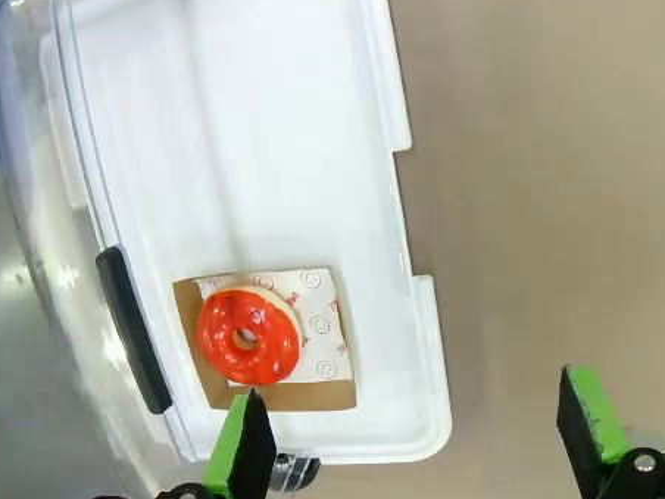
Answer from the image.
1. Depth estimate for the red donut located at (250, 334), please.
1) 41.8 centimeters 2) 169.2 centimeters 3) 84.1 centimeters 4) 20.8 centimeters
1
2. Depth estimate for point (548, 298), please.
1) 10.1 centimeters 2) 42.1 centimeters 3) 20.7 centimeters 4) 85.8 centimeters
2
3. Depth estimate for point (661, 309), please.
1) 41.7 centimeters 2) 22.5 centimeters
1
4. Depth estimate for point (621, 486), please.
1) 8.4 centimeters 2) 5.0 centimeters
1
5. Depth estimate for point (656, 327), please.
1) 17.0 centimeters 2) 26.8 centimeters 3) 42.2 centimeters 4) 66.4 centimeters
3
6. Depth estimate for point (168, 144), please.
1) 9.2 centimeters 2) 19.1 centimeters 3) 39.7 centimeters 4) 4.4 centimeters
3
